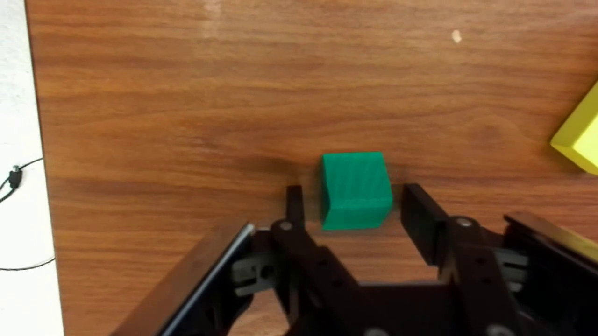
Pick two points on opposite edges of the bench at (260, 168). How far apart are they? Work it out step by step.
Physical size ≈ 27.3 cm
Edge pixels: (46, 168), (578, 168)
Size in the image = 578 − 46 = 532 px
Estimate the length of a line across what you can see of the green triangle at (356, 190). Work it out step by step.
Physical size ≈ 3.8 cm
Edge pixels: (355, 152), (358, 229)
Size in the image = √((358 − 355)² + (229 − 152)²) = 77 px
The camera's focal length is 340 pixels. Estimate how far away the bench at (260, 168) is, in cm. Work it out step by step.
Depth = focal length × physical size / size in the image = 340 × 27.3 / 532 = 17.4 cm
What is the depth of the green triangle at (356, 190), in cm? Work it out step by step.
Depth = focal length × physical size / size in the image = 340 × 3.8 / 77 = 16.8 cm
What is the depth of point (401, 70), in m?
0.166
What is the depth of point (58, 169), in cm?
17.1
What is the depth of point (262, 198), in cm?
17.8
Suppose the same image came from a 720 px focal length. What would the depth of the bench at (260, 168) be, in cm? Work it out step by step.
Depth = focal length × physical size / size in the image = 720 × 27.3 / 532 = 36.9 cm
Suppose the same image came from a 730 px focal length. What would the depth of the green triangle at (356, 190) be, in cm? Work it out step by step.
Depth = focal length × physical size / size in the image = 730 × 3.8 / 77 = 36.0 cm
